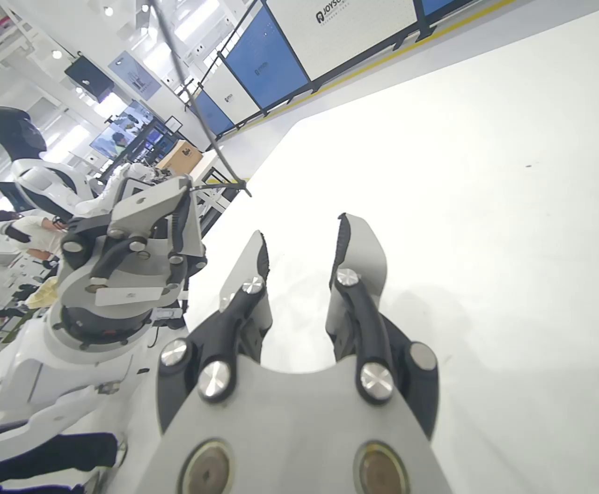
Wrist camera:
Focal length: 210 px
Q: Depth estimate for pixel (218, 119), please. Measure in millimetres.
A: 4292 millimetres.
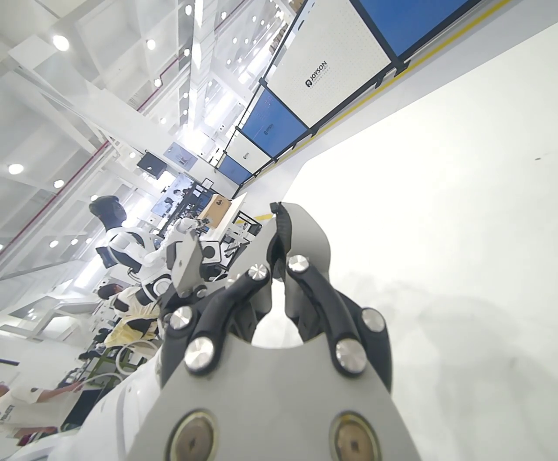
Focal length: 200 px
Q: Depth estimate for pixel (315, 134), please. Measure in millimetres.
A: 3103 millimetres.
